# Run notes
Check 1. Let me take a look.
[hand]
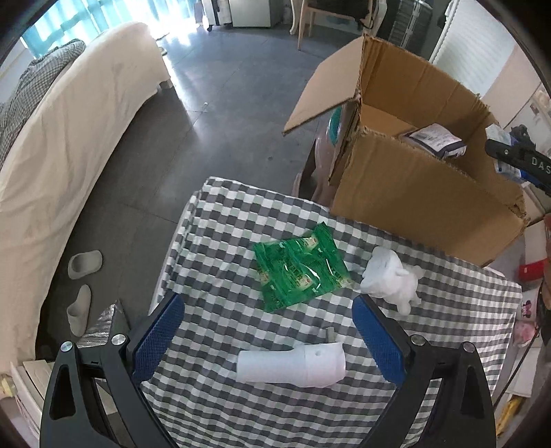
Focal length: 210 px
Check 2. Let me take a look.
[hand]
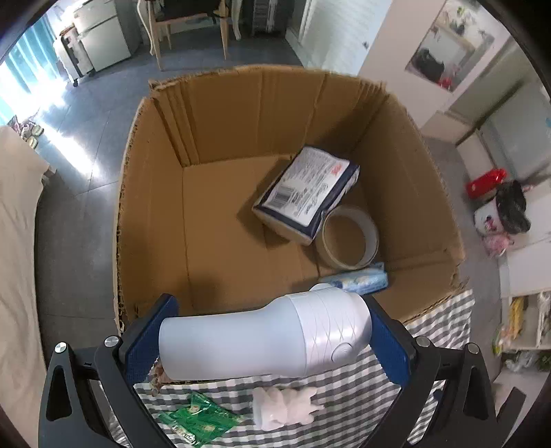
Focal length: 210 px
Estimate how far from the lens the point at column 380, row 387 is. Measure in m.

~0.210 meters

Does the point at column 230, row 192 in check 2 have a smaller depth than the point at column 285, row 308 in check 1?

no

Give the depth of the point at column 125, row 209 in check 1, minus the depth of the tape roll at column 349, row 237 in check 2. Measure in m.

0.569 meters

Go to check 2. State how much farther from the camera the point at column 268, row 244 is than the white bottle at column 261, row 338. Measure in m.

~0.184 meters

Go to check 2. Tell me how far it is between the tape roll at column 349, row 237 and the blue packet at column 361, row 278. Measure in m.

~0.064 meters

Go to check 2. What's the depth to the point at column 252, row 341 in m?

~0.084 meters

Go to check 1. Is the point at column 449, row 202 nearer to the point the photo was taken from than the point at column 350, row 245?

yes

